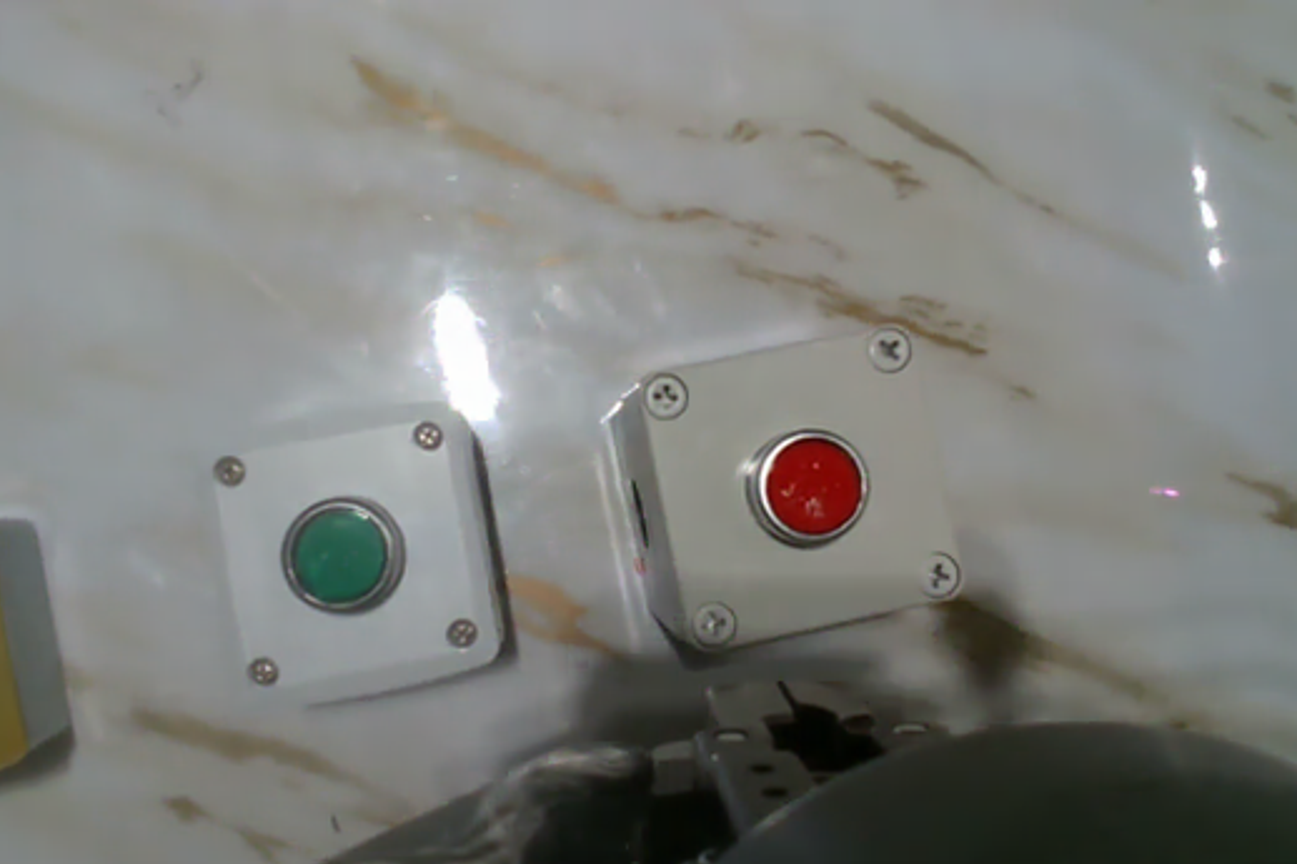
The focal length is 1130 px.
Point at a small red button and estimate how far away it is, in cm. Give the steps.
Location: (809, 477)
Opposite edges: (778, 450), (851, 523)
Span in pixels = √((851 - 778)² + (523 - 450)²) = 103 px
Physical span ≈ 2.5 cm
Distance = focal length · physical span / span in pixels = 1130 · 2.5 / 103 = 27.4 cm
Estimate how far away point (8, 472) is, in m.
0.36
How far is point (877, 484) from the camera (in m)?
0.29
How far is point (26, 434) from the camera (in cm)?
36.5
